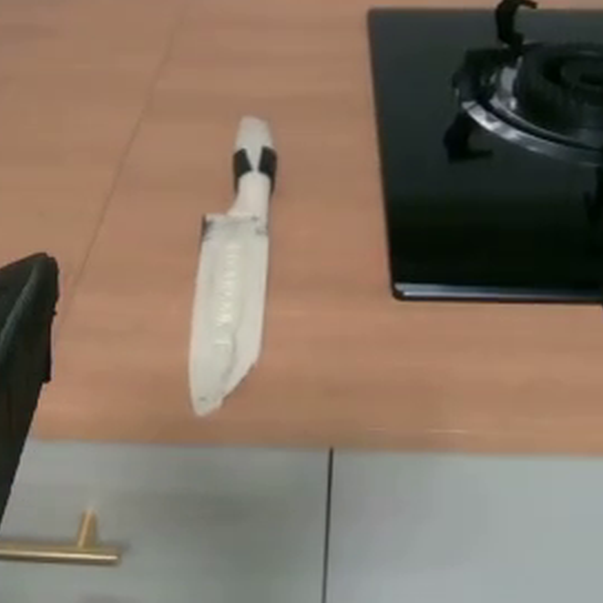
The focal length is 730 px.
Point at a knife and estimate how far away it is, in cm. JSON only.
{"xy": [229, 304], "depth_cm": 40.4}
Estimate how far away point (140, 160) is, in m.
0.525
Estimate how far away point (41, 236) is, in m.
0.467
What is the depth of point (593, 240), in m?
0.456
